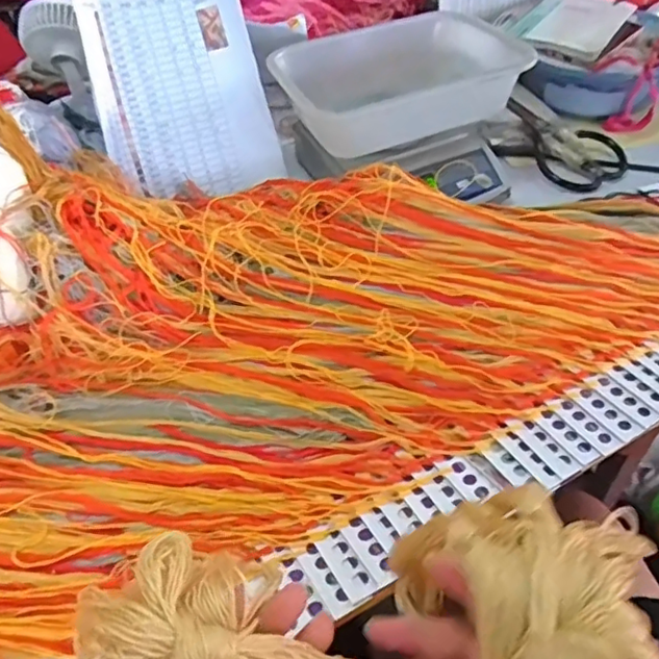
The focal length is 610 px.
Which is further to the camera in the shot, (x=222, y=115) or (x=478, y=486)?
(x=222, y=115)

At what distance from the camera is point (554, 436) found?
0.495 meters

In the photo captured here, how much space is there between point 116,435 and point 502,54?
59.6 cm

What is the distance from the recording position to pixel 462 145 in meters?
0.711

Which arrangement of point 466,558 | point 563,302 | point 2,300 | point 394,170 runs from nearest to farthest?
point 466,558, point 2,300, point 563,302, point 394,170

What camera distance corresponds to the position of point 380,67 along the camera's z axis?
78.4cm

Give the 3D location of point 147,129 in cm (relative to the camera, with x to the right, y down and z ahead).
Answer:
(-20.6, -22.6, 68.8)

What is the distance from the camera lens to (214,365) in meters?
0.552

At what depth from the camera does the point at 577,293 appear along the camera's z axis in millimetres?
584

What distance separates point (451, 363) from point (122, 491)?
0.293 metres

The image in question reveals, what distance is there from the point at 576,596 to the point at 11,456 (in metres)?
0.423

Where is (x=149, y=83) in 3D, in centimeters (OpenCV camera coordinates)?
(-20.1, -27.5, 68.1)

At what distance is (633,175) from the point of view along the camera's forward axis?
731 millimetres

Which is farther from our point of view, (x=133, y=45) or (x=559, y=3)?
(x=559, y=3)

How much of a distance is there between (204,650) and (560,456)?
33.6 cm

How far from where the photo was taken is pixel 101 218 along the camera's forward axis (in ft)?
1.885

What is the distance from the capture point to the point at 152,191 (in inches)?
27.82

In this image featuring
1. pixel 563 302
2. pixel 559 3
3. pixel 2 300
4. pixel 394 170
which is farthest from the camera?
pixel 559 3

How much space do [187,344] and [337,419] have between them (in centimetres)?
16.1

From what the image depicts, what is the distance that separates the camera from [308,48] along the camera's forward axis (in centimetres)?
73.3

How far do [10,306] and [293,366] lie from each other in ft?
0.808

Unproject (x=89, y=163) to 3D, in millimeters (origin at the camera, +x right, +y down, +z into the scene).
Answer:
(-253, -174, 642)

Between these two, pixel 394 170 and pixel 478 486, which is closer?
pixel 478 486
